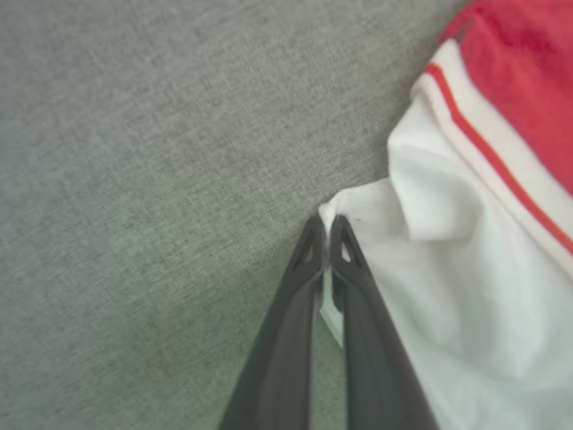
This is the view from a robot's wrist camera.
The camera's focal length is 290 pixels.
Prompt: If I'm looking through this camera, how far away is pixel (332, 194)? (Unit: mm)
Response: Close to 99 mm.

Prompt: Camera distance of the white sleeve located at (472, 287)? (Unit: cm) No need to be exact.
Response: The depth is 9 cm.

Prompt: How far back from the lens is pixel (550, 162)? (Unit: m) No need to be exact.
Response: 0.09 m.

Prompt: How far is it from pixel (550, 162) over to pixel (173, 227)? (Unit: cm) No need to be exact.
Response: Somewhere around 13 cm.

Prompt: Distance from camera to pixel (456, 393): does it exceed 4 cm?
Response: Yes.

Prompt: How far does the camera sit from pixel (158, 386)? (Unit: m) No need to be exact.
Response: The camera is 0.11 m from pixel (158, 386).

